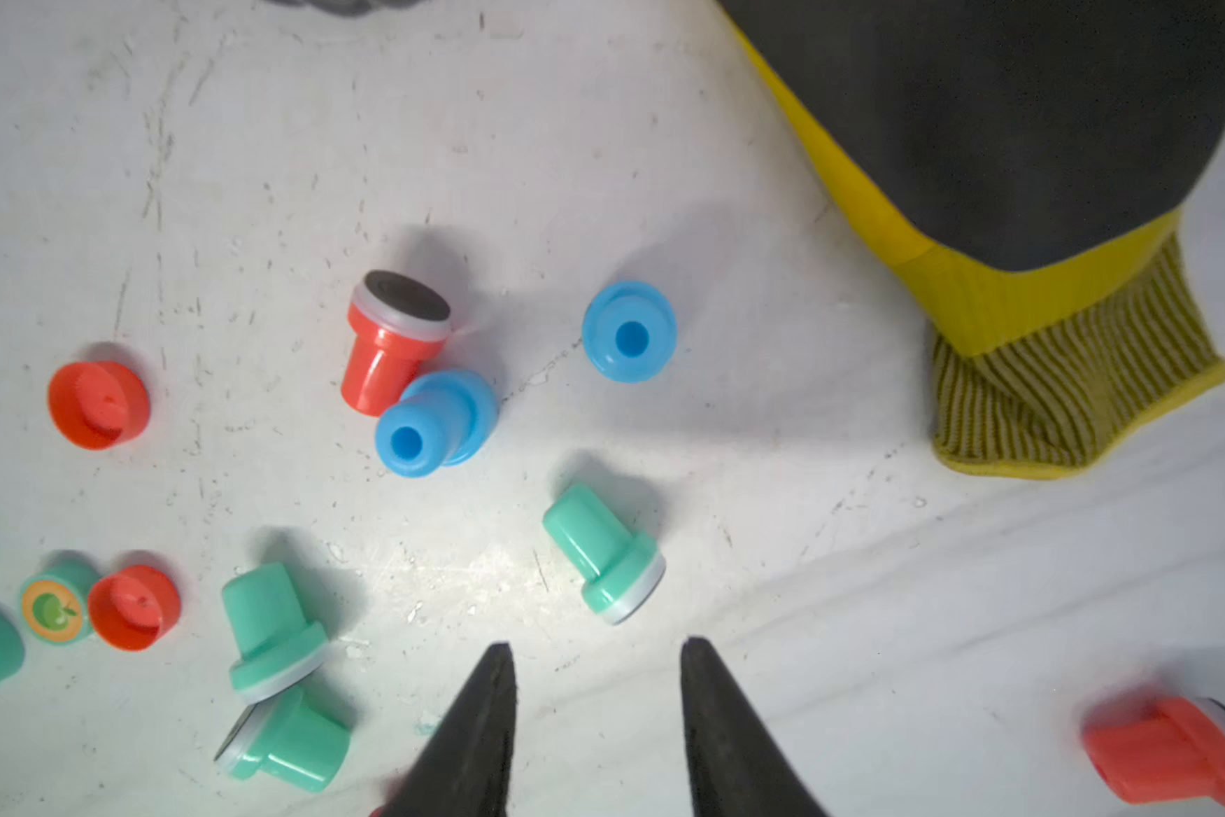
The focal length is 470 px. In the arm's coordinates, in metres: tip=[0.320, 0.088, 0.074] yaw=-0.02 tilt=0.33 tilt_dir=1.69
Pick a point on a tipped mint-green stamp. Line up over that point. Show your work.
Tipped mint-green stamp: pixel (603, 553)
Going straight down, the gripper lands at: (603, 572)
Offset right in the picture ≈ -0.001 m
Offset up in the picture ≈ 0.004 m
Picture right, in the arm's axes = (cos(yaw), sin(yaw)) = (cos(-0.02), sin(-0.02)) = (1.000, -0.020)
Picture up, in the arm's axes = (-sin(yaw), cos(yaw)) = (0.020, 1.000)
Move = offset right · picture right + offset up · picture up = -0.001 · (1.000, -0.020) + 0.004 · (0.020, 1.000) = (-0.001, 0.004) m
Target = tip + move = (0.320, 0.088) + (-0.001, 0.004) = (0.319, 0.092) m
Distance to move = √((-0.001)² + 0.004²) = 0.004 m
Lined up to begin with (within 0.02 m)? 0.004 < 0.02, so yes
